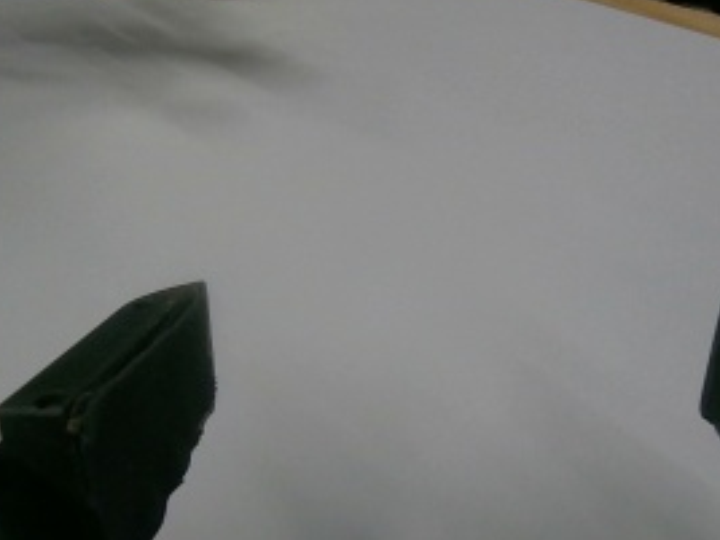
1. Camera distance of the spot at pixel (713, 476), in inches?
6.4
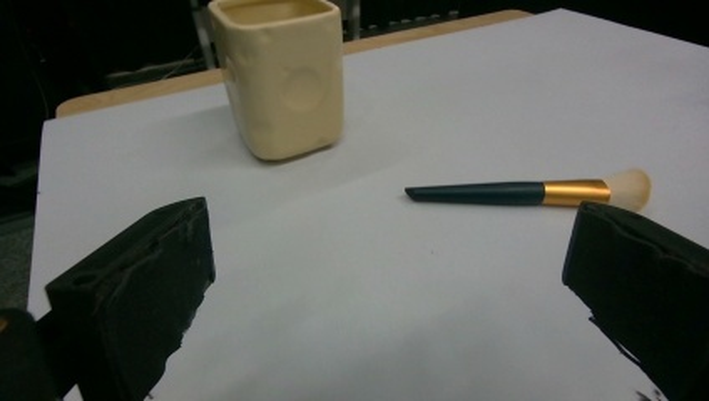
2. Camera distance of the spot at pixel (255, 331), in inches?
7.7
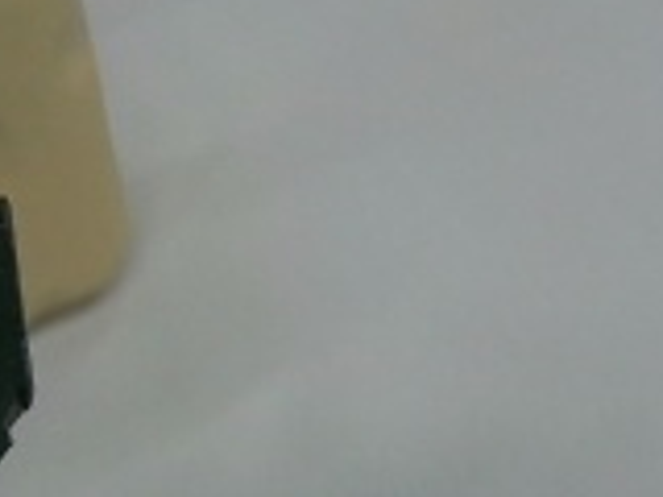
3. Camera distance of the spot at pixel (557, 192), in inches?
11.2
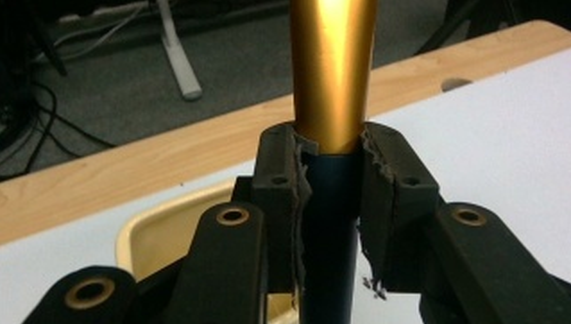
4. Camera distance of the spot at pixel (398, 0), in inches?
75.4
